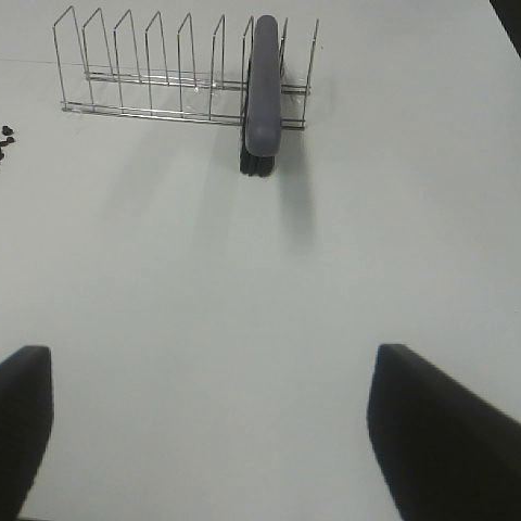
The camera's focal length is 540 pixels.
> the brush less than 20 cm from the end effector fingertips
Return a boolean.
False
